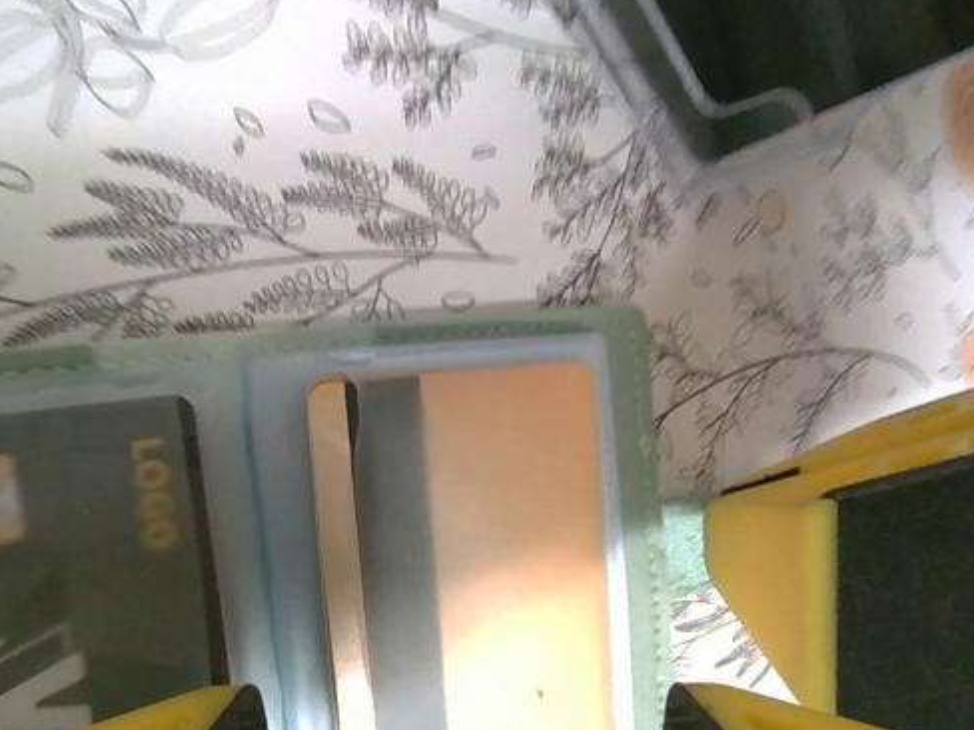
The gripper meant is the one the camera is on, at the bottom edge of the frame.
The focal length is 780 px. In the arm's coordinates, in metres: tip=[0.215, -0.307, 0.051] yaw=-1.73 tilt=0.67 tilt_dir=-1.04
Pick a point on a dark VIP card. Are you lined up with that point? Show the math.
Dark VIP card: at (10, 585)
Going straight down, the gripper lands at: (359, 651)
Error right in the picture ≈ -0.047 m
Error up in the picture ≈ 0.016 m
Picture right, in the arm's axes = (cos(yaw), sin(yaw)) = (cos(-1.73), sin(-1.73)) = (-0.159, -0.987)
Picture up, in the arm's axes = (-sin(yaw), cos(yaw)) = (0.987, -0.159)
Move = error right * picture right + error up * picture up = -0.047 * (-0.159, -0.987) + 0.016 * (0.987, -0.159) = (0.023, 0.044) m
Goal = tip + move = (0.215, -0.307) + (0.023, 0.044) = (0.238, -0.263) m
Length of the move = sqrt(0.023^2 + 0.044^2) = 0.050 m
Lined up (within 0.02 m)? 0.050 >= 0.02, so no
